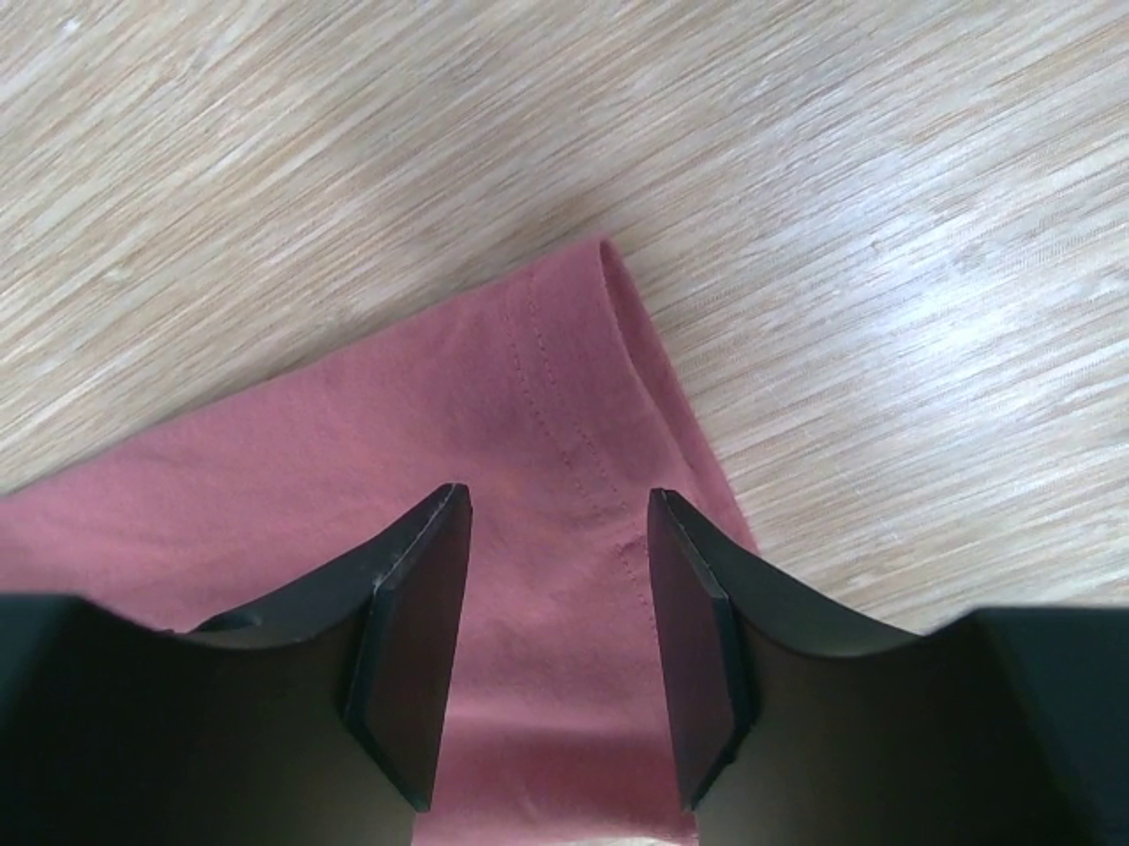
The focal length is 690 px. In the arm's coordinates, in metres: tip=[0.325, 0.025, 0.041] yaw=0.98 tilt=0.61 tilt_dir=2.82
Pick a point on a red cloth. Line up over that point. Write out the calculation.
Red cloth: at (531, 392)
Spot straight below the gripper: (574, 466)
Gap right in the image ≈ -0.011 m
Gap up in the image ≈ 0.019 m
Image right, in the arm's axes = (cos(yaw), sin(yaw)) = (cos(0.98), sin(0.98)) = (0.557, 0.830)
Image up, in the arm's axes = (-sin(yaw), cos(yaw)) = (-0.830, 0.557)
Move = gap right × image right + gap up × image up = -0.011 × (0.557, 0.830) + 0.019 × (-0.830, 0.557) = (-0.022, 0.001) m
Target = tip + move = (0.325, 0.025) + (-0.022, 0.001) = (0.303, 0.026) m
Distance to move = √((-0.022)² + 0.001²) = 0.022 m
Lined up to begin with (within 0.02 m)? 0.022 ≥ 0.02, so no
